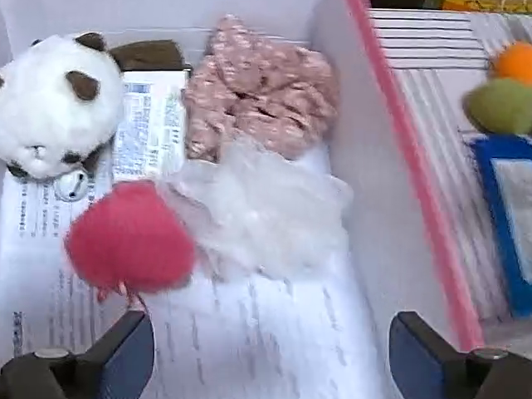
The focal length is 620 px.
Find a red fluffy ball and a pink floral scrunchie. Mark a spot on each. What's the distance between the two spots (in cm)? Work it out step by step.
Red fluffy ball: at (132, 245), depth ~ 29.1 cm
Pink floral scrunchie: at (263, 96), depth ~ 34.6 cm
Offset across the image ~ 10.0 cm
Depth offset = 34.6 - 29.1 = 5.5 cm
Total distance = sqrt(offset across the image**2 + depth offset**2) = sqrt(10.0**2 + 5.5**2) = 11.4 cm
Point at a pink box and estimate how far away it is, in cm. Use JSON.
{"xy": [378, 221], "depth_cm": 28.8}
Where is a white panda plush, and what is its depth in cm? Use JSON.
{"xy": [56, 104], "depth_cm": 28.8}
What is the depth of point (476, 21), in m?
0.470
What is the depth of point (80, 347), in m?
0.286
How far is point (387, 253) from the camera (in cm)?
28.1
